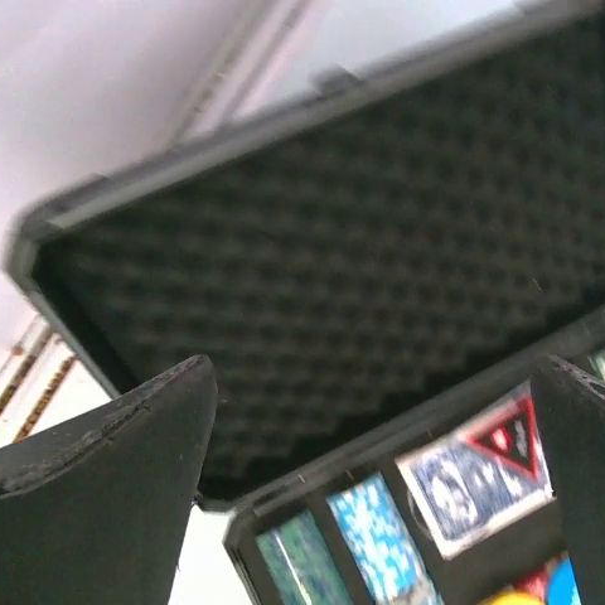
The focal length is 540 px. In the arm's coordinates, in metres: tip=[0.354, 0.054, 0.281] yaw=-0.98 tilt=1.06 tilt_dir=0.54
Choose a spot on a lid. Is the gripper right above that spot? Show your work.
Lid: pixel (354, 246)
Spot straight below the gripper: (347, 386)
Offset right in the image ≈ 0.001 m
Offset up in the image ≈ 0.077 m
Image right, in the arm's axes = (cos(yaw), sin(yaw)) = (cos(-0.98), sin(-0.98)) = (0.557, -0.830)
Image up, in the arm's axes = (-sin(yaw), cos(yaw)) = (0.830, 0.557)
Move = offset right · image right + offset up · image up = 0.001 · (0.557, -0.830) + 0.077 · (0.830, 0.557) = (0.064, 0.042) m
Goal = tip + move = (0.354, 0.054) + (0.064, 0.042) = (0.418, 0.096) m
Distance to move = √(0.064² + 0.042²) = 0.077 m
Lined up (within 0.02 m)? 0.077 ≥ 0.02, so no
